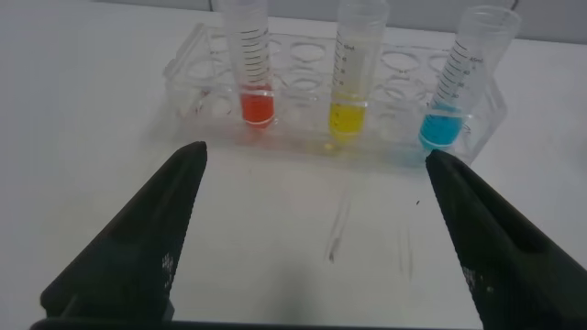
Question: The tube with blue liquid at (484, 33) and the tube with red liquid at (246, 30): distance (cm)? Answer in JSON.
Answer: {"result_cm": 13.8}

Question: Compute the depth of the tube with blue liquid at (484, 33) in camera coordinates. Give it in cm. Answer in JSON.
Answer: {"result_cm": 16.6}

